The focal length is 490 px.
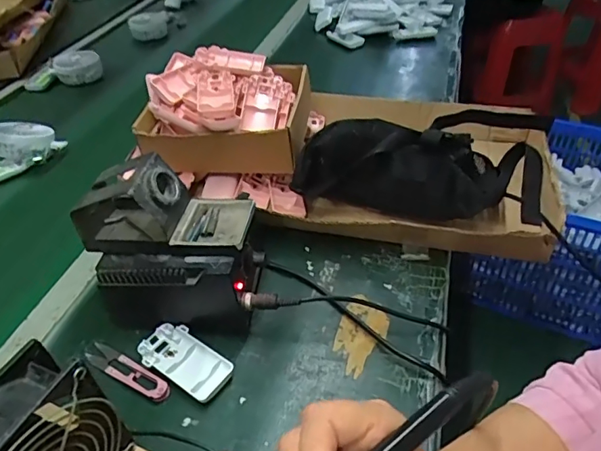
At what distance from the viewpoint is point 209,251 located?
462 mm

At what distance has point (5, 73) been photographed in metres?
1.040

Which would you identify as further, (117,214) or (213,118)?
(213,118)

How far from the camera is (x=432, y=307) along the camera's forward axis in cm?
53.2

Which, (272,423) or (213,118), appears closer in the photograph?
(272,423)

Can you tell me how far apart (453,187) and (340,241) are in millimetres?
152

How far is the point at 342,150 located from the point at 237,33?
3.289 feet

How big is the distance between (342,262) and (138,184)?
25.7 cm

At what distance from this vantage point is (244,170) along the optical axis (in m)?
0.661

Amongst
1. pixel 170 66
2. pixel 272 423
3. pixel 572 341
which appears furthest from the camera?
pixel 572 341

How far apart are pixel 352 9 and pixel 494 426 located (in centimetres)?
111.1

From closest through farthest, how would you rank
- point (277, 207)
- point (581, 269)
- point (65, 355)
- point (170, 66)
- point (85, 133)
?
point (65, 355), point (277, 207), point (170, 66), point (85, 133), point (581, 269)

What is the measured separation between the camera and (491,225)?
0.612 m

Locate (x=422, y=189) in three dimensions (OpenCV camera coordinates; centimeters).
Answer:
(14.6, -4.3, 58.8)

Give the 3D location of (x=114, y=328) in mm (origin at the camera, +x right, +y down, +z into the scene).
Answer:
(-198, 109, 520)

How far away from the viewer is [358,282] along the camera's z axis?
561mm

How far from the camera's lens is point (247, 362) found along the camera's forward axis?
1.594 ft

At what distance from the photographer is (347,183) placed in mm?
599

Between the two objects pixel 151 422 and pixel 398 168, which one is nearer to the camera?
pixel 151 422

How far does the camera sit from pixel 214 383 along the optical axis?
1.499 feet

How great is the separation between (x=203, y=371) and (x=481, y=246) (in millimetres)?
338

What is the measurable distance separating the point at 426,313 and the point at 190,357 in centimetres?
25.1

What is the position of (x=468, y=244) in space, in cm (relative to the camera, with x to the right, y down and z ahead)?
(19.3, 2.1, 56.5)
